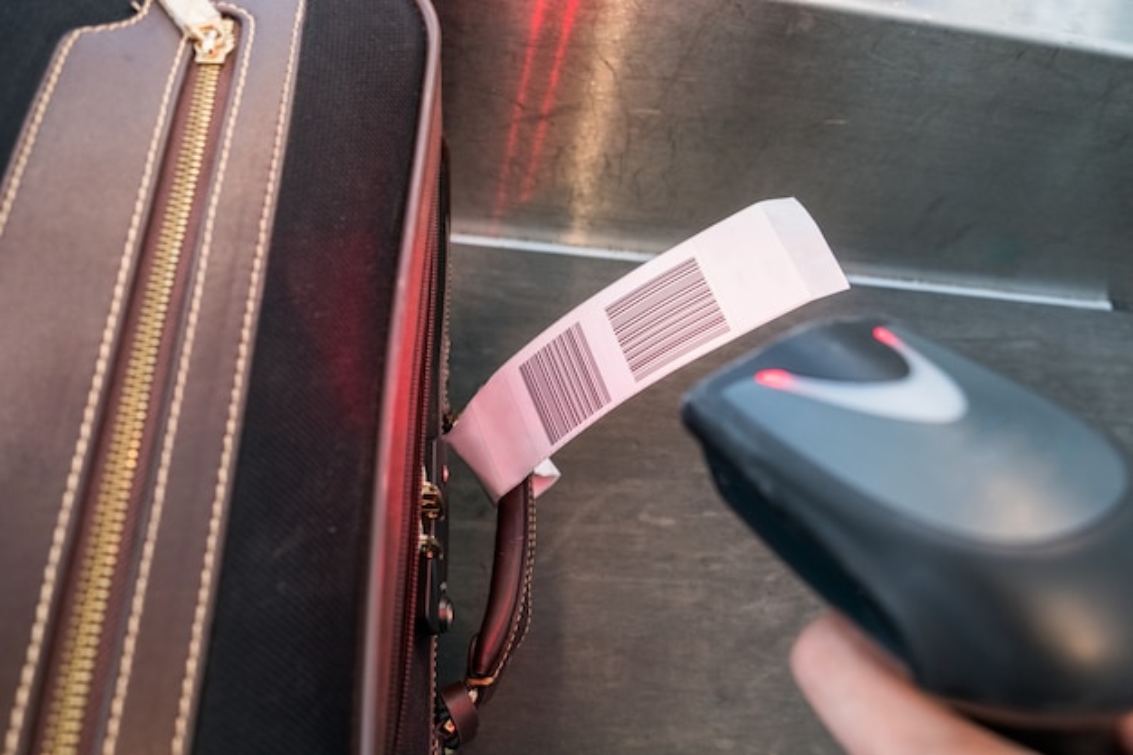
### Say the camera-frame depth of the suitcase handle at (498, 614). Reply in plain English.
I'd say 71 centimeters.

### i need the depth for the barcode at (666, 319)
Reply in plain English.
The depth is 66 centimeters.

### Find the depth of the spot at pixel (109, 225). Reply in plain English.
It's about 57 centimeters away.

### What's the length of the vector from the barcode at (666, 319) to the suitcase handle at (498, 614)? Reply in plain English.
The distance is about 18 centimeters.

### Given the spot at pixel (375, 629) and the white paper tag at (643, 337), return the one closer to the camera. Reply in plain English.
The spot at pixel (375, 629) is nearer the lens.

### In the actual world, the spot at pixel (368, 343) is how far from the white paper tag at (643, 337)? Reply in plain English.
Approximately 15 centimeters.

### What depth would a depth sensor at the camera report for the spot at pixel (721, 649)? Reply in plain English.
It's 83 centimeters away.

